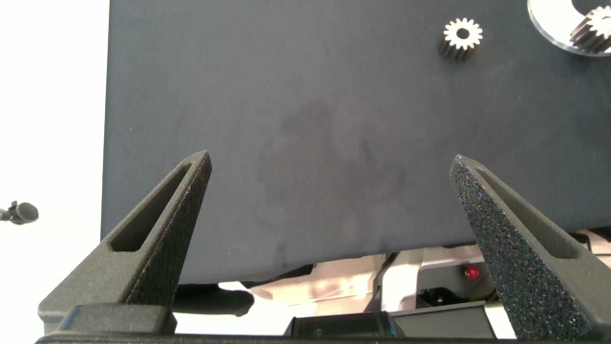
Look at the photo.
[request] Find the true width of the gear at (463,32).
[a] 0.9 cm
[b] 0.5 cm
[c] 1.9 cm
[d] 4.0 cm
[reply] [d] 4.0 cm
